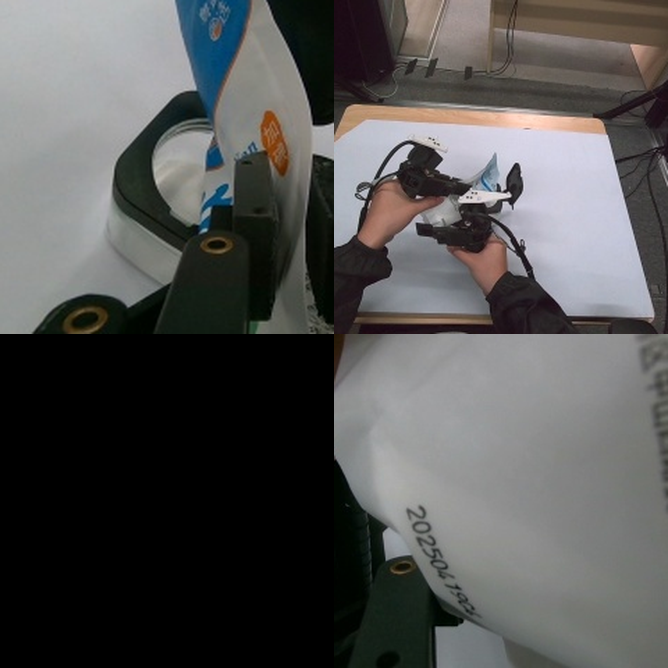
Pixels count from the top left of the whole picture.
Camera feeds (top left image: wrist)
Can you tell me whether the pouch @ (261,81) or point (77,174) is closer to the camera?
A. the pouch @ (261,81)
B. point (77,174)
-> A. the pouch @ (261,81)
I need to know: is point (229,6) nearer the camera than point (265,226) is?
A. Yes
B. No
-> B. No
Would you say point (250,45) or point (136,0) is farther from the camera?
A. point (250,45)
B. point (136,0)
-> B. point (136,0)
which is deeper point (185,216) or point (265,84)
A. point (185,216)
B. point (265,84)
-> A. point (185,216)
